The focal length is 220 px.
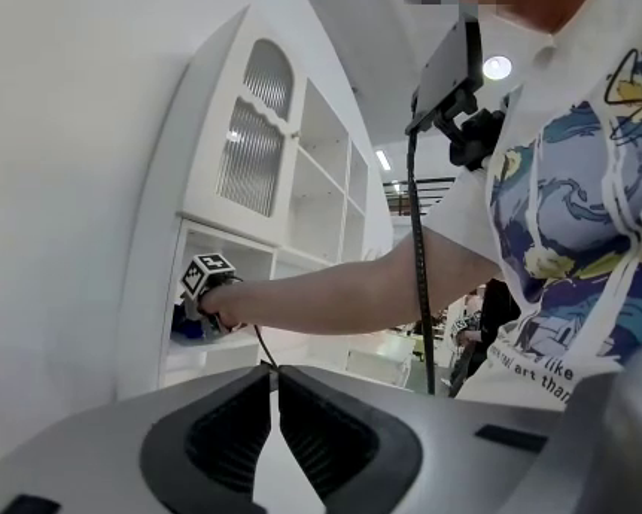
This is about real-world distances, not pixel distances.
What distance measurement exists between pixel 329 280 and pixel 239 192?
27.9 centimetres

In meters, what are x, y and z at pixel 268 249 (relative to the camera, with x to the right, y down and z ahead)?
(-0.129, -0.019, 0.547)

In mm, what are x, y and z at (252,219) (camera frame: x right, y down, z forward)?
(-148, -82, 470)

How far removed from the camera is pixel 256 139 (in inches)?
18.76

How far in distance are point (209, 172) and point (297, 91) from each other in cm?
44.3

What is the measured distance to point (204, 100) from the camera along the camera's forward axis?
1.155 ft

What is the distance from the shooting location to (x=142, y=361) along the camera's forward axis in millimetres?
306

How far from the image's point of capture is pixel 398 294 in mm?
295

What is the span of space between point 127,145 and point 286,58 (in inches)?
20.78

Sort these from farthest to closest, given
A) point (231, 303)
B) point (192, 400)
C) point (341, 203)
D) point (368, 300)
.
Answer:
point (341, 203) > point (231, 303) > point (368, 300) > point (192, 400)

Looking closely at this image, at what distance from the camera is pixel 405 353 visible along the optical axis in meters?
1.70

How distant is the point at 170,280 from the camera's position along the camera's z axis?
324mm

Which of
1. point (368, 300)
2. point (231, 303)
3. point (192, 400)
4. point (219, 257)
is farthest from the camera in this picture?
point (219, 257)

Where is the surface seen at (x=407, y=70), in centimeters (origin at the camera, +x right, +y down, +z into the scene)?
(191.8, -375.8, 381.8)

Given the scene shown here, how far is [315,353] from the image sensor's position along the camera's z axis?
121.3 centimetres

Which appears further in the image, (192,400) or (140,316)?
(140,316)

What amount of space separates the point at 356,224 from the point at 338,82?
1.32 metres

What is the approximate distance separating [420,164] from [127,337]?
6588mm

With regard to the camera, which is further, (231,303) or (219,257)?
(219,257)

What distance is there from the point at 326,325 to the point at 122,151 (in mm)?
604

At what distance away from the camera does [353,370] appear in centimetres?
160.5

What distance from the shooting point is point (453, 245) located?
0.26 m
